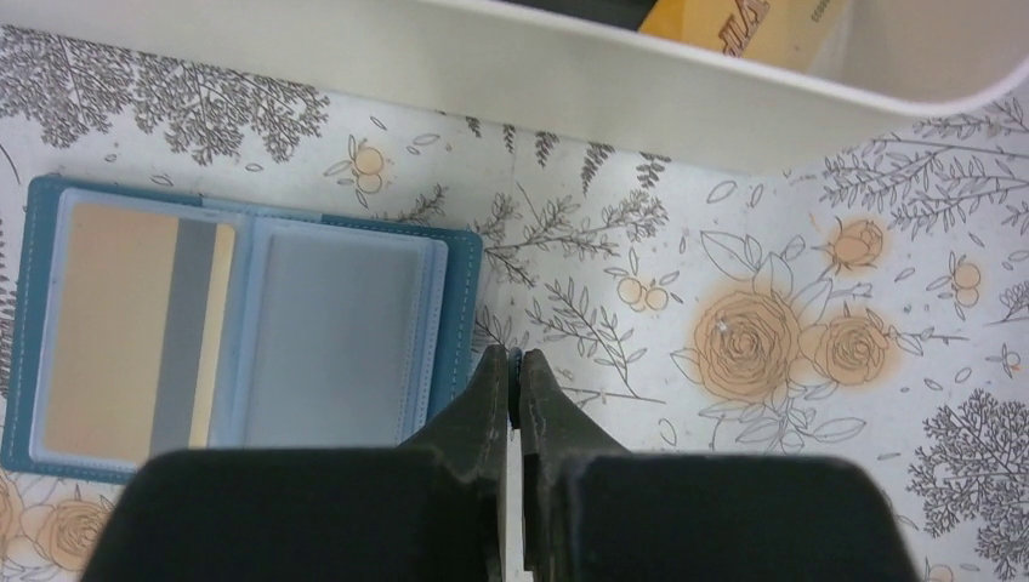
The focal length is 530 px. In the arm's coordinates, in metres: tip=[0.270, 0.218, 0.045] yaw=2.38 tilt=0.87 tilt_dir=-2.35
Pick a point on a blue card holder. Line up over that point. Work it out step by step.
Blue card holder: pixel (345, 318)
Going straight down, the gripper lands at: (515, 346)
Gap right in the picture ≈ -0.058 m
Gap up in the picture ≈ 0.011 m
Picture right, in the arm's axes = (cos(yaw), sin(yaw)) = (cos(2.38), sin(2.38)) = (-0.724, 0.690)
Picture up, in the arm's axes = (-sin(yaw), cos(yaw)) = (-0.690, -0.724)
Move = gap right × picture right + gap up × picture up = -0.058 × (-0.724, 0.690) + 0.011 × (-0.690, -0.724) = (0.034, -0.048) m
Goal = tip + move = (0.270, 0.218) + (0.034, -0.048) = (0.304, 0.170) m
Length of the move = √(0.034² + (-0.048)²) = 0.059 m
Lined up to begin with (within 0.02 m)? 0.059 ≥ 0.02, so no
